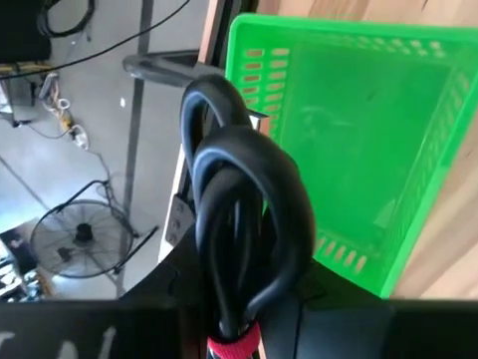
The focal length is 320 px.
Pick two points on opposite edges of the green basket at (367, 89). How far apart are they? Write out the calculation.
Real size: about 11.7 cm
Edge pixels: (226, 68), (447, 170)
Apparent size = sqrt((447 - 226)^2 + (170 - 68)^2) = 243 px
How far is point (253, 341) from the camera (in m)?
0.081
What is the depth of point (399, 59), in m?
0.173
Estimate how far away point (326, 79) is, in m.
0.203
